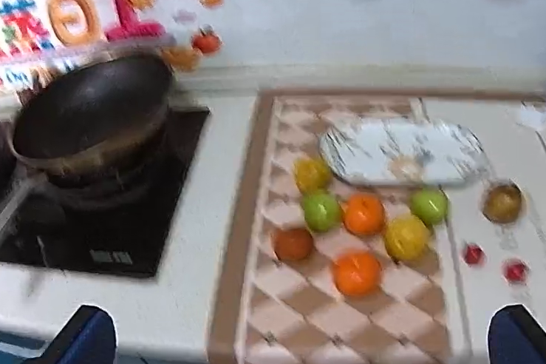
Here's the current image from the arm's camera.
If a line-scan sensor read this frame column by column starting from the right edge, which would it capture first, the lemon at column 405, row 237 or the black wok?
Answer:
the lemon
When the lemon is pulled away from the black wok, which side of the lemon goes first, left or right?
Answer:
right
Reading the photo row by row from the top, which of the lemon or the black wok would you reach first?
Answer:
the black wok
